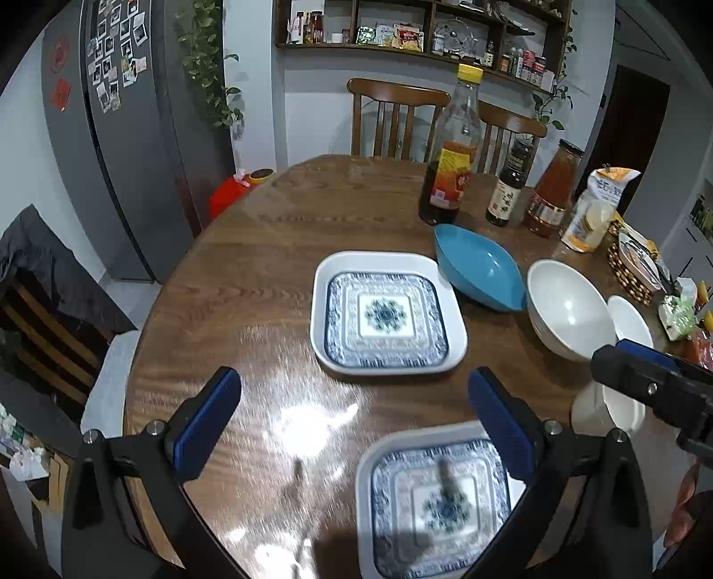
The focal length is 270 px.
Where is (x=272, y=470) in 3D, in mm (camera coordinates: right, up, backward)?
(-67, -142, -174)

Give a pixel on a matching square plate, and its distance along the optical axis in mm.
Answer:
(387, 311), 283 mm

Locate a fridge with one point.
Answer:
[129, 156]

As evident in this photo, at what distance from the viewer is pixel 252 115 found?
3.296 ft

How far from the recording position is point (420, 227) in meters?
0.394

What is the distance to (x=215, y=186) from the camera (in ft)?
3.702

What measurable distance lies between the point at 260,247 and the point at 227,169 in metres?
1.167

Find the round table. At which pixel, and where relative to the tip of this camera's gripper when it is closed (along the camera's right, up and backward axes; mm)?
[267,276], offset (-106, 53, -179)

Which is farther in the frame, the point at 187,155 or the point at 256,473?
the point at 187,155

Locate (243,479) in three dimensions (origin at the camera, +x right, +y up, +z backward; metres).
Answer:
(-0.091, -0.150, -0.165)

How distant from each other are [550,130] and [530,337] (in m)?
1.508

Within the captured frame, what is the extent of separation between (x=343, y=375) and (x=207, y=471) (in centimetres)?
15.3

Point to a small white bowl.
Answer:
(630,320)

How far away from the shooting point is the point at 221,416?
0.086 meters

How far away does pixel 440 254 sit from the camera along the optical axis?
30.5 cm

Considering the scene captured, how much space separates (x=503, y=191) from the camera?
37.6 cm

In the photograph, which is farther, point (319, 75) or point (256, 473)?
point (319, 75)

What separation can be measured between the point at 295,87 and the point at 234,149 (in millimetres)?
434

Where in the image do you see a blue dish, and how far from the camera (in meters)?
(479, 271), 0.338 meters

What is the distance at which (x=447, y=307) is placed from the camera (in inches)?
11.35

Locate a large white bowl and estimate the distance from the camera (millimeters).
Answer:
(570,307), 283 millimeters

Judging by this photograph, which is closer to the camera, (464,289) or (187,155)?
(464,289)

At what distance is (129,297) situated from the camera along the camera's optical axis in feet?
3.844
